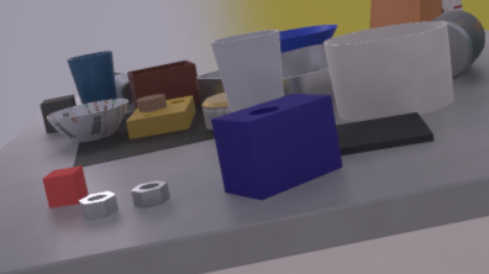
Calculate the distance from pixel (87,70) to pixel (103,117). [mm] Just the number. 180
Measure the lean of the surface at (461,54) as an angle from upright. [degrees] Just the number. 0
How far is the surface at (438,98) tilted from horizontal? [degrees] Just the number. 87
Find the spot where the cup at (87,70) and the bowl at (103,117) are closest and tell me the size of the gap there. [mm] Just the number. 82
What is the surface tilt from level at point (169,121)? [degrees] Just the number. 89
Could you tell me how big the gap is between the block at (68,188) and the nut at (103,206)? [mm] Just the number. 35
